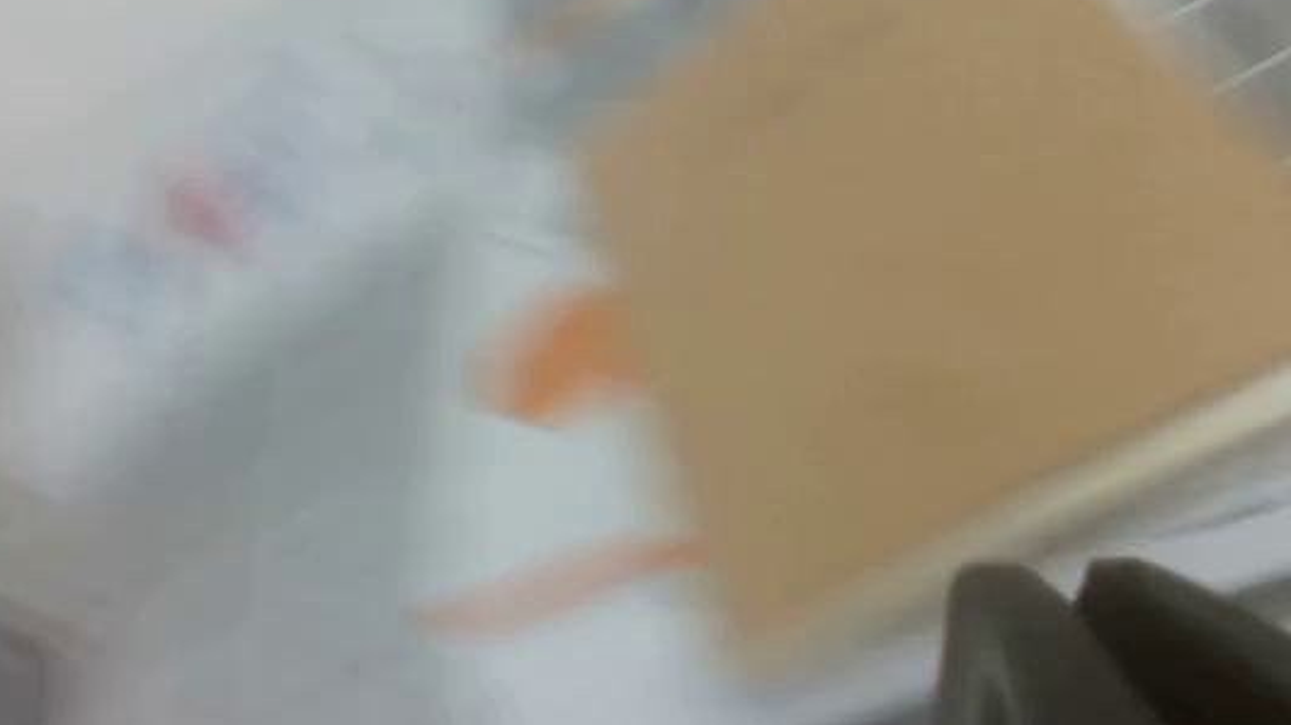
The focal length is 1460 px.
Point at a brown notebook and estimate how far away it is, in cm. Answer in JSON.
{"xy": [954, 255], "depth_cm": 29.7}
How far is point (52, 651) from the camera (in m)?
0.513
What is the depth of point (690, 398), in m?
0.323
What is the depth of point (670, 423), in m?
0.323
